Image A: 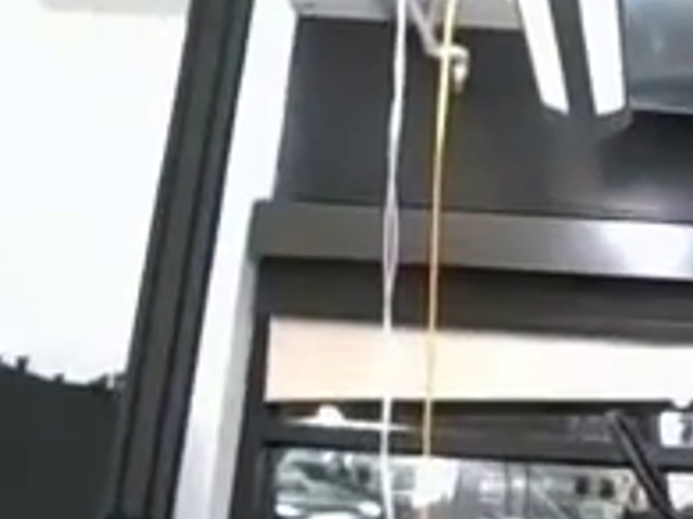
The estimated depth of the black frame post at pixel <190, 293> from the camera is 0.87m.
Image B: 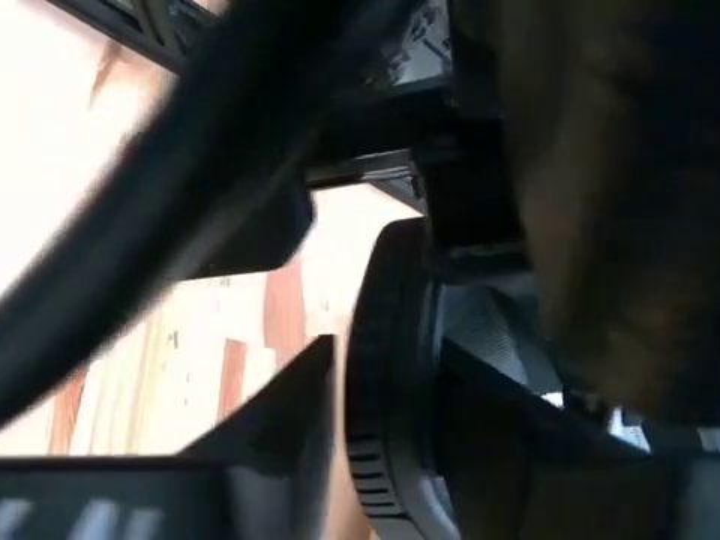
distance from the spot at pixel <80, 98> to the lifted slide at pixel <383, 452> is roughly 0.36m
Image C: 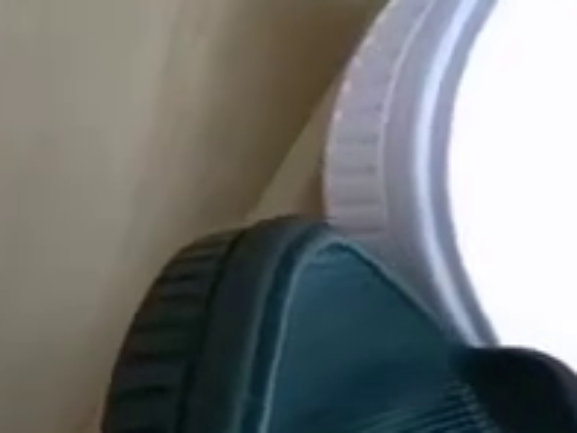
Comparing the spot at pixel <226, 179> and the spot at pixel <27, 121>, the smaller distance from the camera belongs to the spot at pixel <27, 121>.
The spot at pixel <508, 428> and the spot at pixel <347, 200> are 0.05m apart.
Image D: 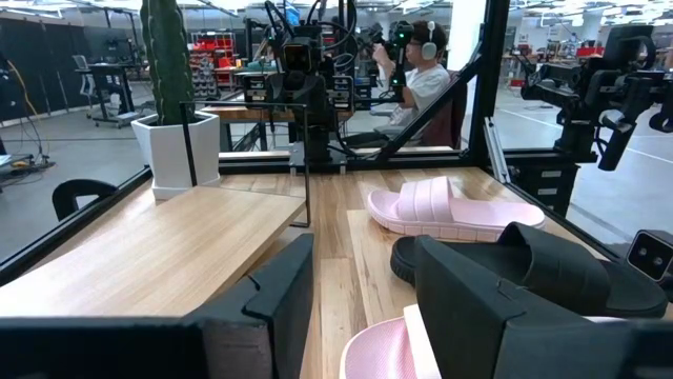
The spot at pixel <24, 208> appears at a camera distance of 2.69m.
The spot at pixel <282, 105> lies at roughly 0.52m from the camera.
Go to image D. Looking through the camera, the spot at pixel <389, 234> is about 0.50m away.
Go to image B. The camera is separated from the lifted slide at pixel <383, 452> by 0.10m.
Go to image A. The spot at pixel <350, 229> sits 3.89m from the camera.
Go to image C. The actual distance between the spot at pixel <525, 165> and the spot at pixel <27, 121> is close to 0.09m.
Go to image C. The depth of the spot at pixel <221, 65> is 0.24m.
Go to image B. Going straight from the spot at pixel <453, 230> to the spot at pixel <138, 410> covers 0.27m.
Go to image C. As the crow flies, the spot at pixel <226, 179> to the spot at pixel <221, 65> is 0.03m.
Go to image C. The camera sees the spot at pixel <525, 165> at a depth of 0.18m.
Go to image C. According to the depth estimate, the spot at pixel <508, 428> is 0.13m from the camera.
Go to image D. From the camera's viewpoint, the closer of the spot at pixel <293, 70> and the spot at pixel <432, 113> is the spot at pixel <293, 70>.
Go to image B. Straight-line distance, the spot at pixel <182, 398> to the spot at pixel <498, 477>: 0.29m.
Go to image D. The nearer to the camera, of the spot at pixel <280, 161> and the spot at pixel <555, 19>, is the spot at pixel <280, 161>.
